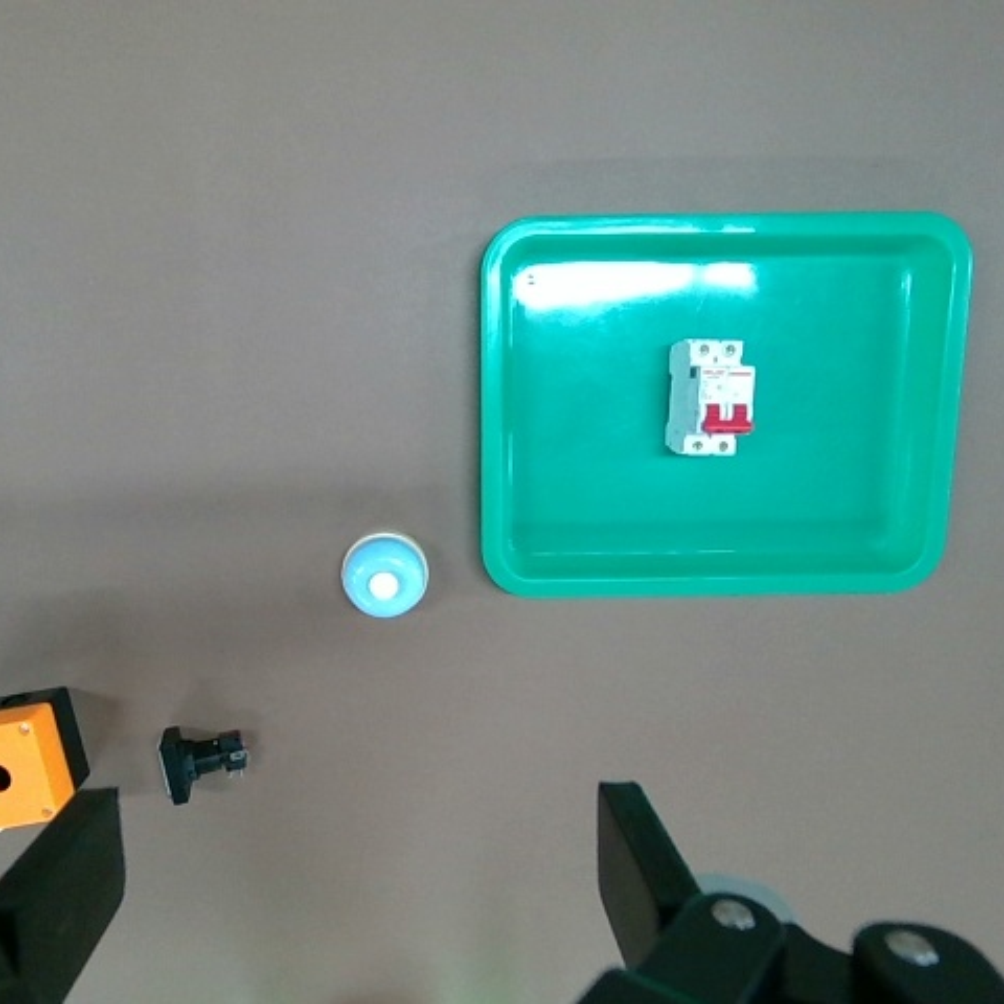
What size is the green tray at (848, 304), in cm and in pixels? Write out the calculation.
Real span: about 33.3 cm
Edge pixels: (482, 404), (956, 404)
Span in pixels = 956 - 482 = 474 px
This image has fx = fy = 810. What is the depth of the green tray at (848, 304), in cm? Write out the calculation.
Depth = focal length * real span / span in pixels = 810 * 33.3 / 474 = 56.9 cm
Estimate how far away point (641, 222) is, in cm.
54.5
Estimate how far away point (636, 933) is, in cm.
12.3
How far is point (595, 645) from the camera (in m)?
0.62
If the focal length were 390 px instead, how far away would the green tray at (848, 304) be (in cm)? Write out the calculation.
Depth = focal length * real span / span in pixels = 390 * 33.3 / 474 = 27.4 cm
